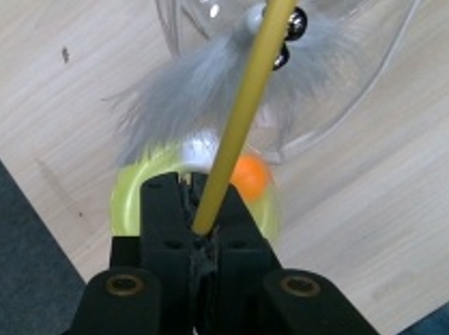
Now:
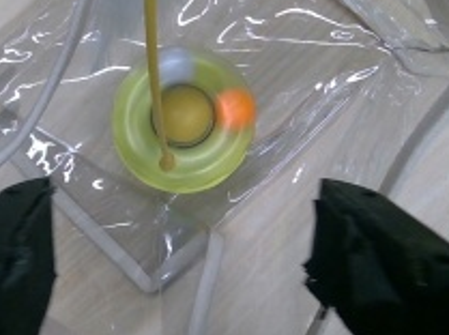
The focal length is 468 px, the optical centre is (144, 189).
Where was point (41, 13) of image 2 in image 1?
out of view
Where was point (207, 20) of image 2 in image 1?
out of view
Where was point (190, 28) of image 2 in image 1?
out of view
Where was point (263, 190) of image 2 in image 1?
[356, 17]
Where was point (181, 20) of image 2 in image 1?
out of view
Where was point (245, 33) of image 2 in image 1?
out of view
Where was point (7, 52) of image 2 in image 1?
out of view
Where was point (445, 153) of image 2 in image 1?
out of view
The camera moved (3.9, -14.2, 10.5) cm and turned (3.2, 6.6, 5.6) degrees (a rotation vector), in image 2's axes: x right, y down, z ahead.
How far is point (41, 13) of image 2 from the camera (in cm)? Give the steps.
Match in image 1: out of view, so can't triangulate
Estimated depth ~ 32.9 cm
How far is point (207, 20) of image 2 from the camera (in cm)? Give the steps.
Match in image 1: out of view, so can't triangulate
Estimated depth ~ 32.7 cm
